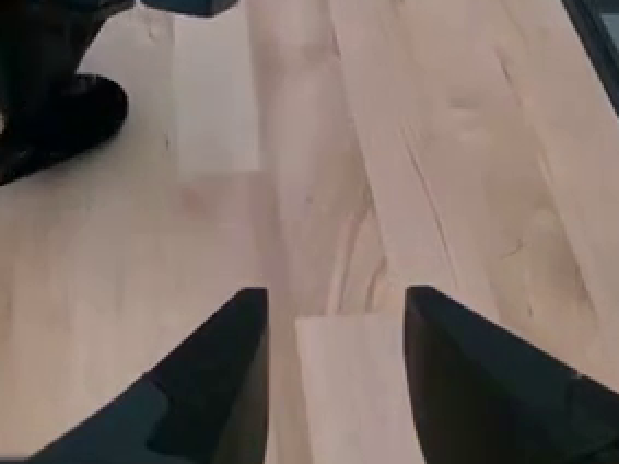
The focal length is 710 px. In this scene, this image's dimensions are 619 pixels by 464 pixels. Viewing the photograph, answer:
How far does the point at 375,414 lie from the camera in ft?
0.958

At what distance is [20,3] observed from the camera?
276mm

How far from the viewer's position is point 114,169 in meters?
0.337

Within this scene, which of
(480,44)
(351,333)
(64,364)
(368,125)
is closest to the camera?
(64,364)

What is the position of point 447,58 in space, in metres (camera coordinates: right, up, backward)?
(0.079, 0.100, -0.406)

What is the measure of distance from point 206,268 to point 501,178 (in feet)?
0.518

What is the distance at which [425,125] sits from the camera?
37.6 cm

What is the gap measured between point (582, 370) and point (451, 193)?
0.101 meters

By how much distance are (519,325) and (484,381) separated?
25.8 centimetres

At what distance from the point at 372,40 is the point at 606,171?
146 mm

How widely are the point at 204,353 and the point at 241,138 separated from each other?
28.2cm

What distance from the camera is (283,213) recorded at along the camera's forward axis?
1.104 feet

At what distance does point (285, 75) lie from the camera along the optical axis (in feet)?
1.256

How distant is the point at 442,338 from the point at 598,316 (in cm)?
26.9

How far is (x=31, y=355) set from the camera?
11.24 inches

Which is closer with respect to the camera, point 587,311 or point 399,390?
point 399,390

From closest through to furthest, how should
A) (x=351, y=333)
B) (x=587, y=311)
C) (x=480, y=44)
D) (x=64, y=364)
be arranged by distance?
(x=64, y=364) → (x=351, y=333) → (x=587, y=311) → (x=480, y=44)

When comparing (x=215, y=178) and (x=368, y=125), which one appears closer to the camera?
(x=215, y=178)

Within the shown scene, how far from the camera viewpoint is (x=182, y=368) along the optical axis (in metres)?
0.077

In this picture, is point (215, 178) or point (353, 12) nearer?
point (215, 178)

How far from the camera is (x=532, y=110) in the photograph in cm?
39.3

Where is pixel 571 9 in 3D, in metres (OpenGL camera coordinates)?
(0.163, 0.139, -0.442)

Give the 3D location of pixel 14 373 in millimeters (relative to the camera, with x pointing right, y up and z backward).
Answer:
(-119, -57, -281)
